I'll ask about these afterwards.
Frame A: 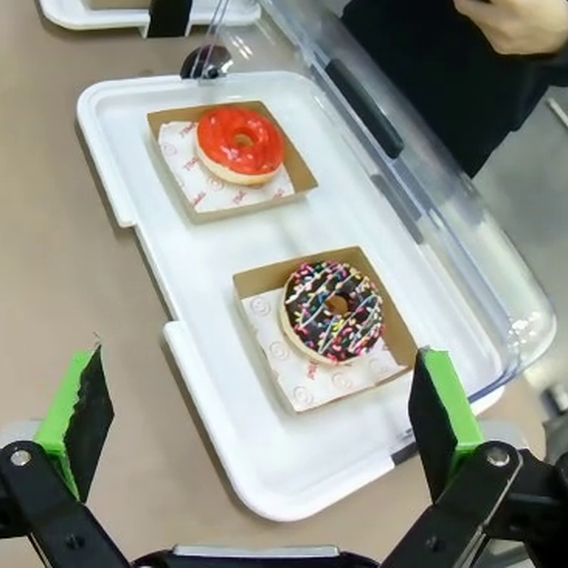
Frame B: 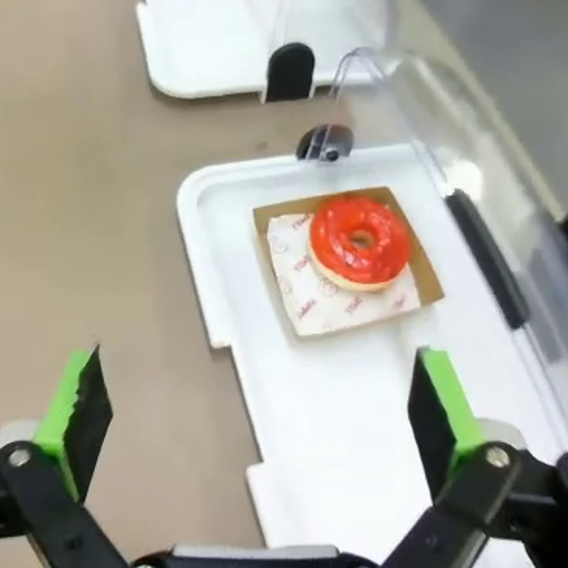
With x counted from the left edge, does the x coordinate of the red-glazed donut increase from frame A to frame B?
yes

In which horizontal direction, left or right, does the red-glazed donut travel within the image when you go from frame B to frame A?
left

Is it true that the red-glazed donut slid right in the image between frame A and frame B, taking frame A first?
yes

